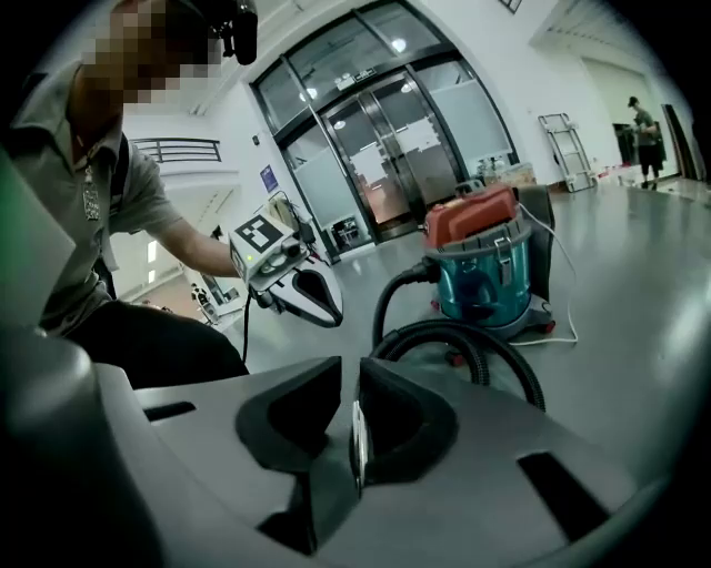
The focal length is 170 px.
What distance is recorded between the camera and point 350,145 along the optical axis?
2.375m

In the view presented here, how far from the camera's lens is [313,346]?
0.891 m

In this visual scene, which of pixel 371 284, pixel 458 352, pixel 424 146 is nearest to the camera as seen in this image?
pixel 458 352

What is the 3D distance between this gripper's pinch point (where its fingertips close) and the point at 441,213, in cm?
44.9

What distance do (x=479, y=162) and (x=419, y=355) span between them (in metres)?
2.987

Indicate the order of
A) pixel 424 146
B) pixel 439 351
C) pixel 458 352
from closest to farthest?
pixel 458 352 → pixel 439 351 → pixel 424 146

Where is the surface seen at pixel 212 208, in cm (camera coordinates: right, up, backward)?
(-340.8, 173.5, -332.2)

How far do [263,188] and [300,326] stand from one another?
2.891 meters

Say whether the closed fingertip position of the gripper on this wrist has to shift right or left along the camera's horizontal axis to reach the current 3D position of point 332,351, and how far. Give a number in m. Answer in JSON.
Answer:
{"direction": "left", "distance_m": 0.078}

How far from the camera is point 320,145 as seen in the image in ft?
8.355

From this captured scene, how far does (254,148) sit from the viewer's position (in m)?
2.476

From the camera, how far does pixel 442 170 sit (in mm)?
2113

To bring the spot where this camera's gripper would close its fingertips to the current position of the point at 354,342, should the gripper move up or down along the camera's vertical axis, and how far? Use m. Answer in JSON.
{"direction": "down", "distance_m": 0.261}

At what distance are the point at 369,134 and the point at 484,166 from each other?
1.880 meters

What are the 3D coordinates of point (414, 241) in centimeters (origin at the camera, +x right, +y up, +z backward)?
(85.1, 47.9, -210.3)

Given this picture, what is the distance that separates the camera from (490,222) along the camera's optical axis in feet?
1.074

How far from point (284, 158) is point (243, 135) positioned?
1023 millimetres

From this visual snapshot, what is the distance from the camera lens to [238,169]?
2.758m

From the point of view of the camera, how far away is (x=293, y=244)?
22.0 cm

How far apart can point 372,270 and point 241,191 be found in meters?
3.288

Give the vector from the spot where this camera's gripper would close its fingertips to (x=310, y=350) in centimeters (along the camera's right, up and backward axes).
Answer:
(-21.0, -34.5, -76.3)

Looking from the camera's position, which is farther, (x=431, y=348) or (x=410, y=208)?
(x=410, y=208)

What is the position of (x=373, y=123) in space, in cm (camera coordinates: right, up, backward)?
(37.6, 243.5, -209.4)

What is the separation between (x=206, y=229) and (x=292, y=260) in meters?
5.748

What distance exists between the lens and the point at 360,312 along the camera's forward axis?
1039 mm

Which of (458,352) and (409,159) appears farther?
(409,159)

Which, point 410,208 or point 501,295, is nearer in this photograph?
point 501,295
